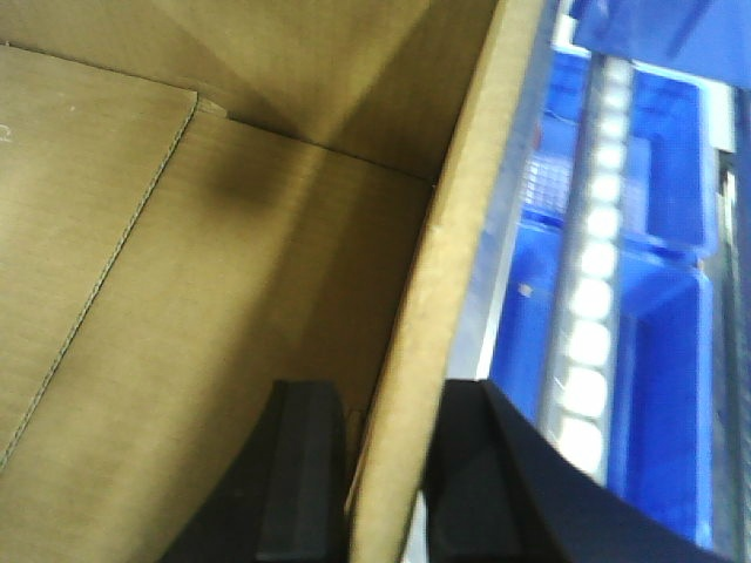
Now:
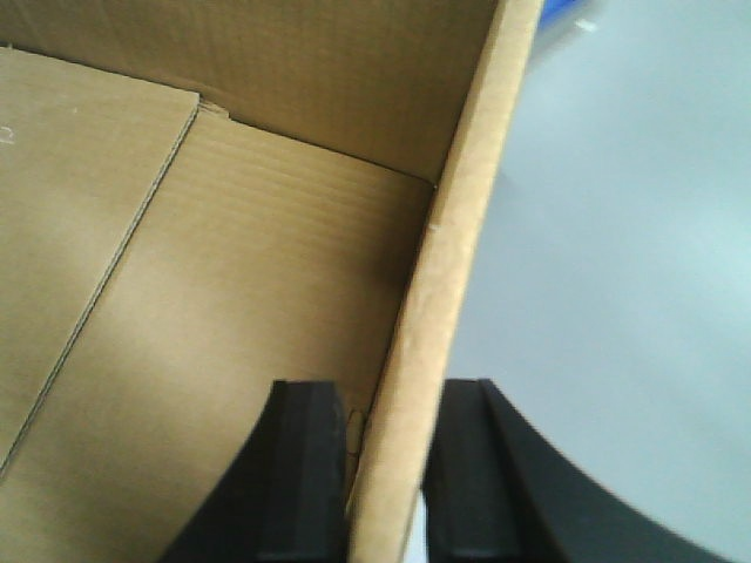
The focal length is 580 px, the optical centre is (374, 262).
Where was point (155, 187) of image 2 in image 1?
[153, 185]
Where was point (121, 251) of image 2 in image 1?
[119, 249]
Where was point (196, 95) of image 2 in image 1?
[194, 94]
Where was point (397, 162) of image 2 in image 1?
[391, 159]
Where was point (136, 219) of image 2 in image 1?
[134, 217]
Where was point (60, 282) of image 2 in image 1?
[56, 279]
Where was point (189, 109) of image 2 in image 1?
[187, 108]
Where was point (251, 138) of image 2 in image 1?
[246, 136]
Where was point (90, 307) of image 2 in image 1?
[88, 306]
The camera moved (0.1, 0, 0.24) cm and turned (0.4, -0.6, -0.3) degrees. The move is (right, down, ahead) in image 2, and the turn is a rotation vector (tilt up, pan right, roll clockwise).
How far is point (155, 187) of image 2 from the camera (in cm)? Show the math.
In image 1: (153, 185)
Lens distortion: small
Without the rotation = (153, 185) rotated by (-0.4, 0.6, 0.3) degrees = (161, 188)
Disparity in x = 161 - 155 = 6 px, too small to triangulate
Depth ≈ 32.0 cm
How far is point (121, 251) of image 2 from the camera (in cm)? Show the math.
In image 1: (119, 249)
Lens distortion: small
Without the rotation = (119, 249) rotated by (-0.4, 0.6, 0.3) degrees = (126, 252)
Disparity in x = 126 - 121 = 5 px, too small to triangulate
Depth ≈ 30.6 cm
